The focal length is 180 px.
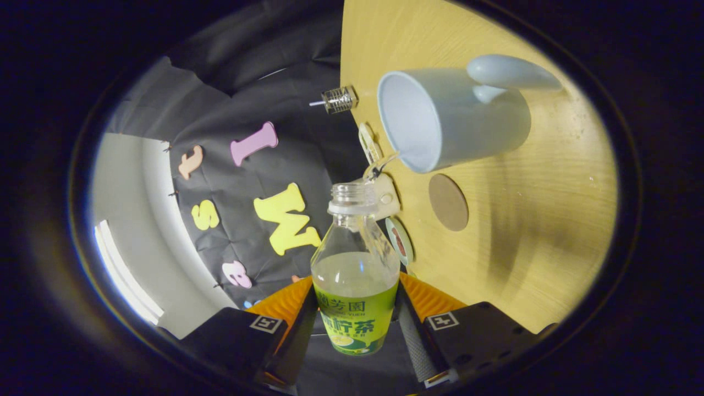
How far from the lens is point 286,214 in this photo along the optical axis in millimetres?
829

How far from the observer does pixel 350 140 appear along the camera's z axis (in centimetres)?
74.5

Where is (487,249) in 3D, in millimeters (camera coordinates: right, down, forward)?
(176, 75, 183)

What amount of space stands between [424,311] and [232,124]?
1129 millimetres

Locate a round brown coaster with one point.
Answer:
(447, 202)

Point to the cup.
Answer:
(446, 115)

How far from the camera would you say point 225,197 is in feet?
2.635

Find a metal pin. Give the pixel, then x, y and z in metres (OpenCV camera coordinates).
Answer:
(337, 100), at (-0.062, -0.365, 0.472)

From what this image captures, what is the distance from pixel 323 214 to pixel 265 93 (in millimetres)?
818

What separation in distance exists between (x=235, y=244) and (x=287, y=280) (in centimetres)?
41.2

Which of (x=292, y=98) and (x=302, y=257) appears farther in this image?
(x=302, y=257)

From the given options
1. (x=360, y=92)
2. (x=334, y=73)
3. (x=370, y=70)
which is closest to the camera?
(x=370, y=70)

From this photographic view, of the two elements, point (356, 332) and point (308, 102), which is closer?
point (356, 332)

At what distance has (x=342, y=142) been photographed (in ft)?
2.448

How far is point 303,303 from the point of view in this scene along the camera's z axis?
0.277ft

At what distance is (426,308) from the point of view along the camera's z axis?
0.074 m

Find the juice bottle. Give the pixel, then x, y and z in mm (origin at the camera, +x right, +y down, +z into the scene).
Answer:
(355, 269), at (-1, 43, 91)

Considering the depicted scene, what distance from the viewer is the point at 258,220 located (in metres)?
0.838

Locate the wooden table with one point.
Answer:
(550,219)

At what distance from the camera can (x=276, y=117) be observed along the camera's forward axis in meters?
0.715

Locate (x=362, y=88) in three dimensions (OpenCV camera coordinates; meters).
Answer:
(0.017, -0.395, 0.431)

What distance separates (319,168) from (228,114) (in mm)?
713
